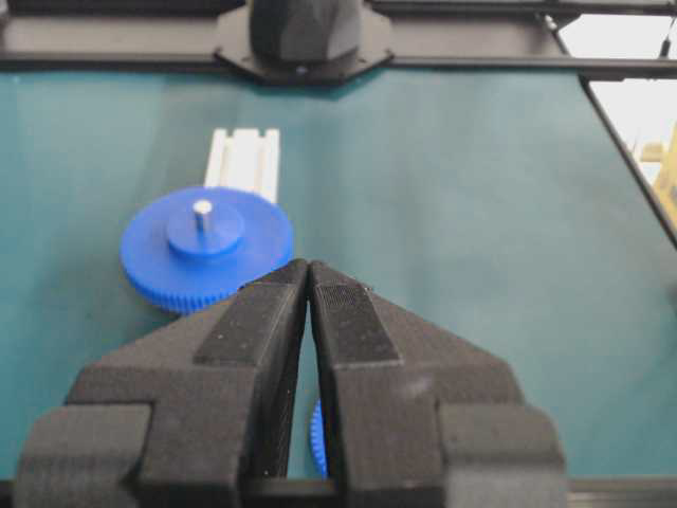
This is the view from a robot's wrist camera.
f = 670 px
**How far away from the viewer does the spot at column 58, row 286 sit?
A) 48.9 cm
B) 95.4 cm
C) 186.2 cm**
A) 48.9 cm

**How far away from the viewer does the spot at column 474, row 238 sit?
A) 99.9 cm
B) 182.0 cm
C) 54.9 cm**
C) 54.9 cm

**How far away from the viewer does the spot at column 514, row 440 sit?
A) 9.1 cm
B) 4.7 cm
C) 17.5 cm**
A) 9.1 cm

**How far away from the viewer does the spot at column 485, row 110 sit?
A) 593.6 cm
B) 292.9 cm
C) 144.6 cm
D) 71.3 cm**
D) 71.3 cm

